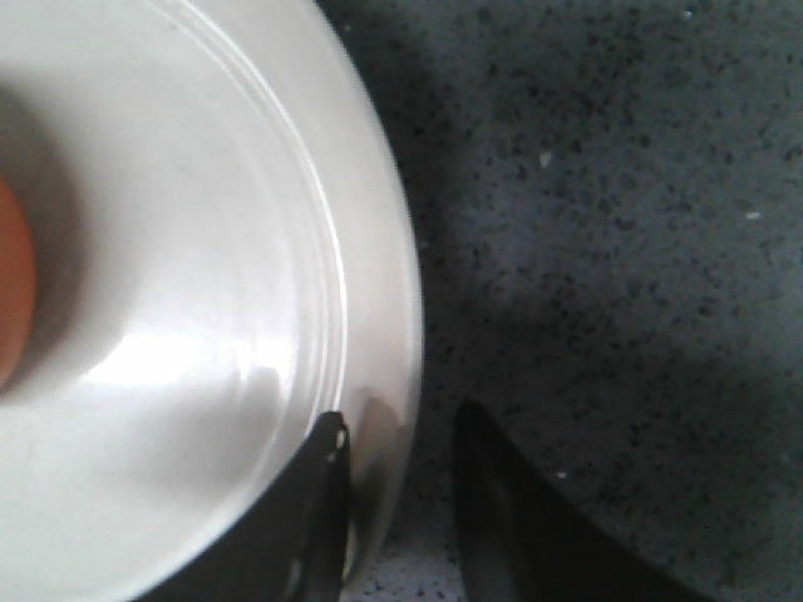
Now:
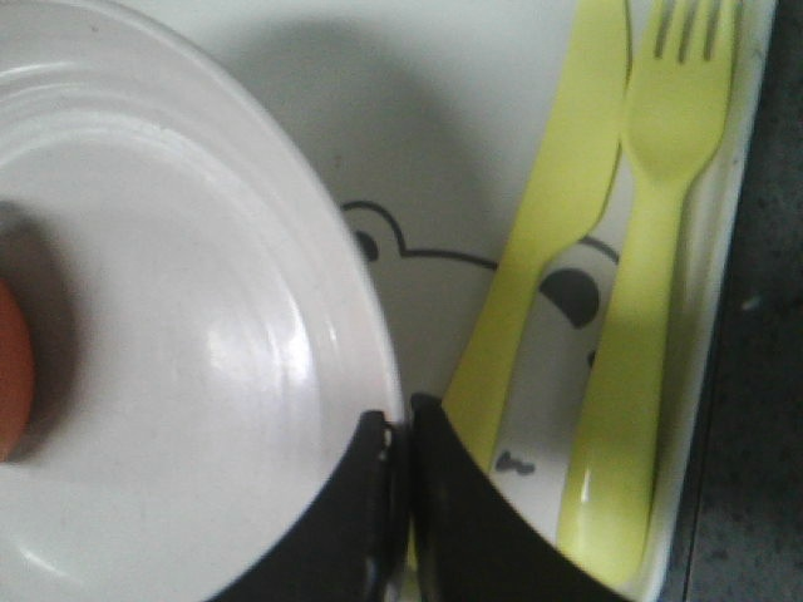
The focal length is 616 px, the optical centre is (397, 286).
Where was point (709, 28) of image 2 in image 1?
out of view
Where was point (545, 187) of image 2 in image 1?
out of view
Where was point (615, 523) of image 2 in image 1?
out of view
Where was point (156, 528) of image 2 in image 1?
out of view
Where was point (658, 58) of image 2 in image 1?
out of view
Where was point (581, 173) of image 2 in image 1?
out of view
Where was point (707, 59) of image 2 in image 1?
out of view
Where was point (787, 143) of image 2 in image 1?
out of view
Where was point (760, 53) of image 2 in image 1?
out of view
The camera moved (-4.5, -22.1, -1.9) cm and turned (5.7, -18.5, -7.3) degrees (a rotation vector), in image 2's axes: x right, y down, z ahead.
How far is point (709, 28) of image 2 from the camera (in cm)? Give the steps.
Match in image 1: out of view, so can't triangulate
Depth by eye: about 16.2 cm
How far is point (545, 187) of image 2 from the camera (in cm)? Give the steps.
Match in image 1: out of view, so can't triangulate
Depth by eye: about 17.6 cm
